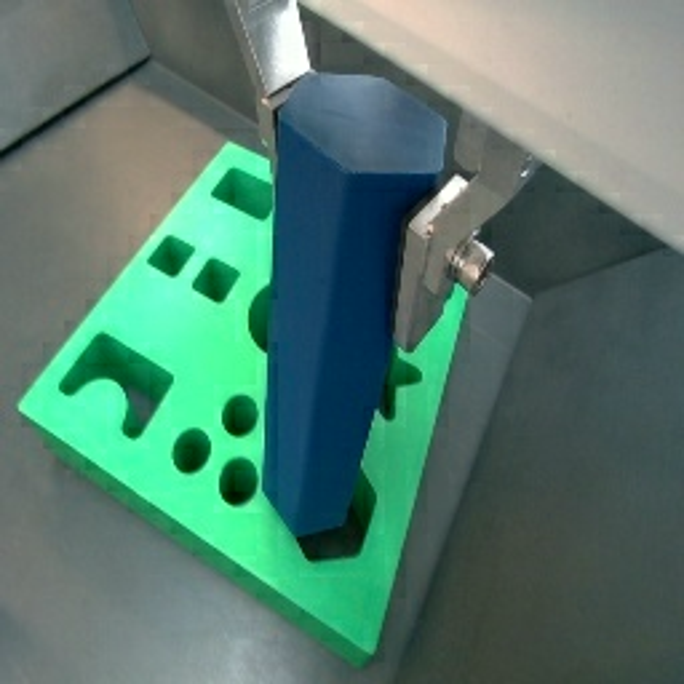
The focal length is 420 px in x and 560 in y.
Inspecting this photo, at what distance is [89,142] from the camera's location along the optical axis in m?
0.44

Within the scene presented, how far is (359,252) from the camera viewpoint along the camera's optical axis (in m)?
0.13

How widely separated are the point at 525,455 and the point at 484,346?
9.5 centimetres

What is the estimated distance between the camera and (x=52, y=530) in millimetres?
264

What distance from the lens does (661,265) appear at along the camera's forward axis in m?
0.30

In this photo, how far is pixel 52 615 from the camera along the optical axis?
0.795 ft

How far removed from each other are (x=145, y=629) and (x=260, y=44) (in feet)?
0.80

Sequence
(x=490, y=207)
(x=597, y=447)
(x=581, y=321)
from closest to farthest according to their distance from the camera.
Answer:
(x=490, y=207) → (x=597, y=447) → (x=581, y=321)

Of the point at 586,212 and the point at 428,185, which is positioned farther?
the point at 586,212

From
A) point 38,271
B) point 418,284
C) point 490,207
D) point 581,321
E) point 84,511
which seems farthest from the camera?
point 38,271

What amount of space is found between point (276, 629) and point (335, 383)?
0.15 m

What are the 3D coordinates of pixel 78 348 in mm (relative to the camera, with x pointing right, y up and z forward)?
(-165, -3, 267)

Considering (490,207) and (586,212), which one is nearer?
(490,207)

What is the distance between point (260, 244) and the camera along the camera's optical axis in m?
0.32

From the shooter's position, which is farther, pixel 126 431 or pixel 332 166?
pixel 126 431

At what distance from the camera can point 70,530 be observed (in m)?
0.26

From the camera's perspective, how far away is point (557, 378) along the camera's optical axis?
0.30 metres

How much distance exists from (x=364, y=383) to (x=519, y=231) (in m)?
0.27

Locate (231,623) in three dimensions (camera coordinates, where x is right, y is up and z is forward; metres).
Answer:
(-0.062, -0.126, 0.247)

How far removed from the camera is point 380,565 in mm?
221

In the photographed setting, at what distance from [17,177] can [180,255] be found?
21.8 centimetres

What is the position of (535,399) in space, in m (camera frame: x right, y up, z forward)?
(0.146, -0.031, 0.300)

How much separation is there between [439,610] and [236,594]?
0.403 ft
